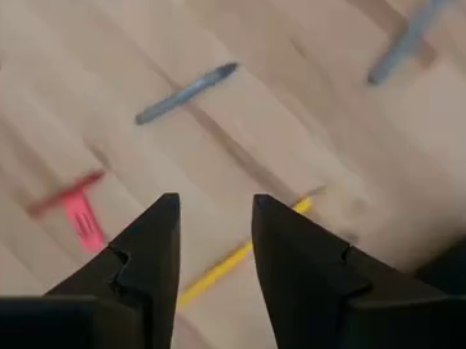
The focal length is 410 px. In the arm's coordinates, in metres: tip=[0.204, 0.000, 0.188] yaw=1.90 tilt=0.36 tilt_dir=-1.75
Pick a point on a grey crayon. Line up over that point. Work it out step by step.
Grey crayon: at (223, 71)
Going straight down, the gripper lands at: (283, 116)
Offset right in the picture ≈ -0.043 m
Offset up in the picture ≈ 0.031 m
Picture right, in the arm's axes = (cos(yaw), sin(yaw)) = (cos(1.90), sin(1.90)) = (-0.323, 0.946)
Picture up, in the arm's axes = (-sin(yaw), cos(yaw)) = (-0.946, -0.323)
Move = offset right × picture right + offset up × picture up = -0.043 × (-0.323, 0.946) + 0.031 × (-0.946, -0.323) = (-0.015, -0.051) m
Target = tip + move = (0.204, 0.000) + (-0.015, -0.051) = (0.189, -0.051) m
Length of the move = √((-0.015)² + (-0.051)²) = 0.053 m
Lined up already (within 0.02 m)? 0.053 ≥ 0.02, so no
